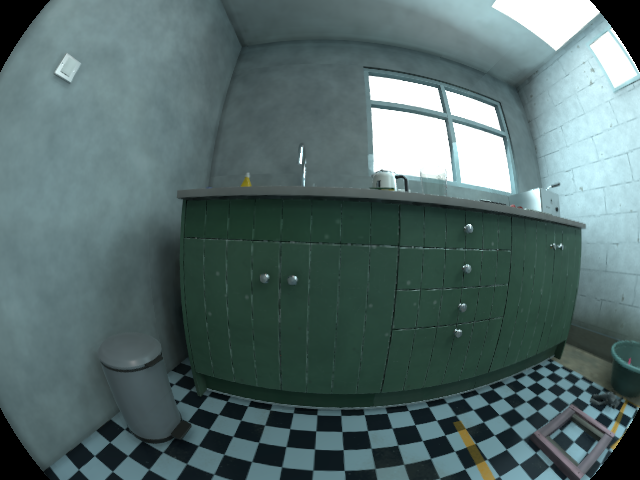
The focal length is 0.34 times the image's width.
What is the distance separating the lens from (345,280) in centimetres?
69.7

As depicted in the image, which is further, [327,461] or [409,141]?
[409,141]

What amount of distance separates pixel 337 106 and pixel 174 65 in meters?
1.059

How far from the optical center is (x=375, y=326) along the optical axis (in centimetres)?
69.2

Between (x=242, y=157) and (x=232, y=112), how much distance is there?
40.6 cm

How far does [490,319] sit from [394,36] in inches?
81.65

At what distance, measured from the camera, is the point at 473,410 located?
0.590m

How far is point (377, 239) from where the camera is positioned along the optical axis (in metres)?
0.694

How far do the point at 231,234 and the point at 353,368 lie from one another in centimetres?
64.9

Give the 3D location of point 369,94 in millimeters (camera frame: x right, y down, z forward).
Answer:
(356, -1047, 1299)

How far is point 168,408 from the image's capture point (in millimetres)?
459

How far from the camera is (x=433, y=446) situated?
0.461m

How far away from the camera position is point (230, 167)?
1.307 meters

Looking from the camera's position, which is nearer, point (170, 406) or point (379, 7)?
point (170, 406)

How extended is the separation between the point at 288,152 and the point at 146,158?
33.19 inches

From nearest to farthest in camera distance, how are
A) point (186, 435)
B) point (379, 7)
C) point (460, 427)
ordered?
point (186, 435) → point (460, 427) → point (379, 7)

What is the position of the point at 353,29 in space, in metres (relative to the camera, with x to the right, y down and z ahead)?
(0.269, -1.693, 1.154)

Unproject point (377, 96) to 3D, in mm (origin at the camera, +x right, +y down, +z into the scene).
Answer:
(431, -1077, 1350)

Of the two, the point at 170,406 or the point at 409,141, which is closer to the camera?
the point at 170,406

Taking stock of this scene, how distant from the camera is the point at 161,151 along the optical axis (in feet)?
2.627

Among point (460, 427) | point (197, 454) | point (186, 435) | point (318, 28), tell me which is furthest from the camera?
point (318, 28)

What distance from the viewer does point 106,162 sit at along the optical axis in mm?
488

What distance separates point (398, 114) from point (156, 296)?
6.207 feet
